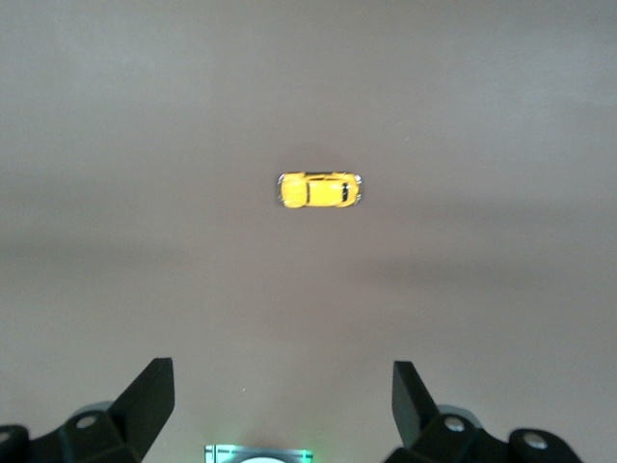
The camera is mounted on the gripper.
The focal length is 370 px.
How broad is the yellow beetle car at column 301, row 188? That'd be about 1.8 inches.
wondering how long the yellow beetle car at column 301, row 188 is around 4.5 inches
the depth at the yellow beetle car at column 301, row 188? Approximately 19.7 inches.
